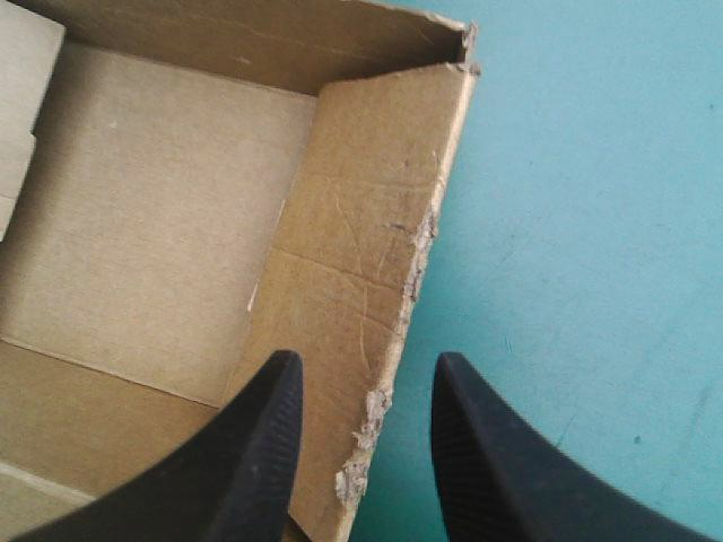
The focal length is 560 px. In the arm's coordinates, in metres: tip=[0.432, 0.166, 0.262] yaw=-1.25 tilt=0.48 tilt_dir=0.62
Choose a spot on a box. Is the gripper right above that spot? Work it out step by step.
Box: at (229, 202)
Where the gripper would land: (409, 338)
Error right in the image: about -0.089 m
Error up in the image: about 0.066 m
Image right, in the arm's axes = (cos(yaw), sin(yaw)) = (cos(-1.25), sin(-1.25)) = (0.315, -0.949)
Image up, in the arm's axes = (-sin(yaw), cos(yaw)) = (0.949, 0.315)
Move = error right * image right + error up * image up = -0.089 * (0.315, -0.949) + 0.066 * (0.949, 0.315) = (0.035, 0.105) m
Goal = tip + move = (0.432, 0.166) + (0.035, 0.105) = (0.467, 0.271) m
Length of the move = sqrt(0.035^2 + 0.105^2) = 0.111 m
Lined up (within 0.02 m)? 0.111 >= 0.02, so no
